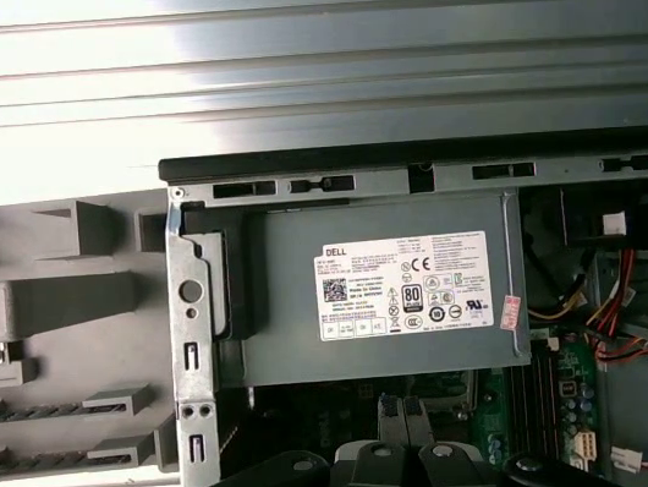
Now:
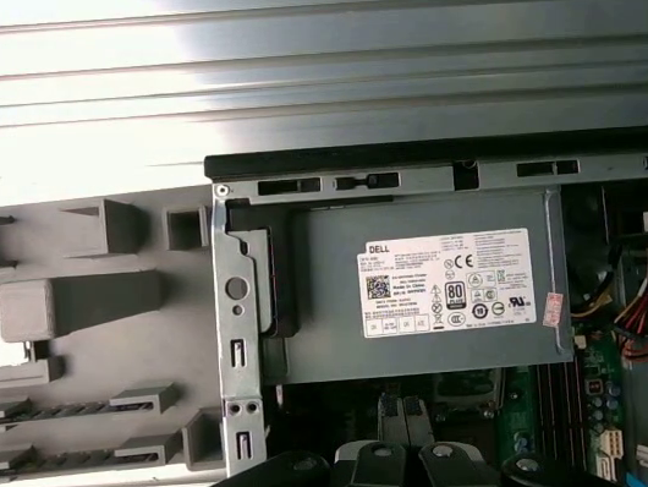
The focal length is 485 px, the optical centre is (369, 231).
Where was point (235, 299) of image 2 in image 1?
[189, 302]
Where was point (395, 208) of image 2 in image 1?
[352, 211]
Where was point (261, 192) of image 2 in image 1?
[216, 195]
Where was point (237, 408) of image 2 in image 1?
[191, 410]
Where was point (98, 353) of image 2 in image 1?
[72, 354]
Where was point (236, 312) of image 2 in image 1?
[190, 315]
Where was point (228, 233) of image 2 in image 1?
[182, 236]
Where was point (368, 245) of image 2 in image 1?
[325, 248]
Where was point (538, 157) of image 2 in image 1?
[494, 159]
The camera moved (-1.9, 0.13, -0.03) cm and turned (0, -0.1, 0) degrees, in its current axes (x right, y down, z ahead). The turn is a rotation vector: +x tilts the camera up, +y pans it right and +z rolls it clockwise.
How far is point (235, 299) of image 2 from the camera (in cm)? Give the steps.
Same point in image 1: (189, 302)
Lens distortion: small
Corrected for the turn = (189, 302) rotated by (0, 0.1, 0) degrees = (190, 302)
Shift in x = 190 - 235 = -45 px
Pixels from centre = 190 - 369 = -179 px
Depth = (focal length * move right - pixels from centre * move ahead) / shift = (485 * (-1.9) - (-179) * (-0.03)) / (-45) = (-921.5 - 5.37) / (-45) = -926.87 / (-45) = 20.6 cm
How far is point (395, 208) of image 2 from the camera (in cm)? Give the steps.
Same point in image 1: (352, 211)
Lens distortion: small
Corrected for the turn = (352, 211) rotated by (0, 0.1, 0) degrees = (353, 211)
Shift in x = 353 - 395 = -42 px
Pixels from centre = 353 - 369 = -16 px
Depth = (focal length * move right - pixels from centre * move ahead) / shift = (485 * (-1.9) - (-16) * (-0.03)) / (-42) = (-921.5 - 0.48) / (-42) = -921.98 / (-42) = 22.0 cm
